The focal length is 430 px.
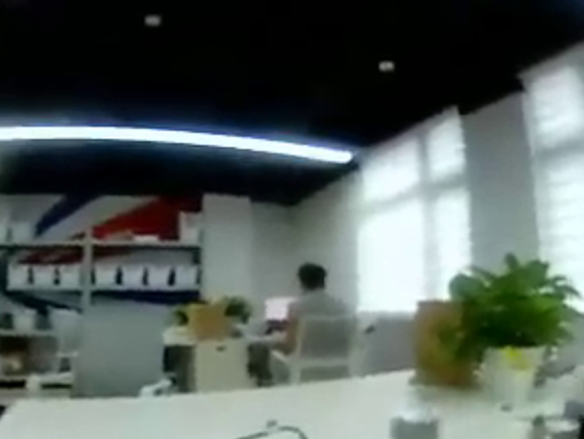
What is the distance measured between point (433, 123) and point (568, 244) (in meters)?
1.78

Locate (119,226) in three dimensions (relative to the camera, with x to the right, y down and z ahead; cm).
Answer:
(-222.8, 2.6, 515.5)

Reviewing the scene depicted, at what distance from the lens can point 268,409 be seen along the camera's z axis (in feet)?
3.00

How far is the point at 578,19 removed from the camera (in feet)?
7.00

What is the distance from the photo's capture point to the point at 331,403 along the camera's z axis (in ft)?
3.16

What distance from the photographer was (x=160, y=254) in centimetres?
512.8

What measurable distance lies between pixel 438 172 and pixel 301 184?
8.626 ft

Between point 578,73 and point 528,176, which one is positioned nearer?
point 578,73

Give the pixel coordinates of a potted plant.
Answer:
(506, 319)

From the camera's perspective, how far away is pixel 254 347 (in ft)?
10.41

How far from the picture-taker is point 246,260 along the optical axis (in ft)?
18.18

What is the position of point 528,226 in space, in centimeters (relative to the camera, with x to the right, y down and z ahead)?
(165.4, -1.8, 262.7)

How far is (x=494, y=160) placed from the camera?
2.97 metres

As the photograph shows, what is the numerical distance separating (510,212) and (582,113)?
0.93 m

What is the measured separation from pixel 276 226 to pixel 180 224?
1352mm

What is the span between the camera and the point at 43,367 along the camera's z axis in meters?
4.24

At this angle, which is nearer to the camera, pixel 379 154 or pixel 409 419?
pixel 409 419

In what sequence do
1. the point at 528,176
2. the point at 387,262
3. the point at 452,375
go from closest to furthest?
1. the point at 452,375
2. the point at 528,176
3. the point at 387,262
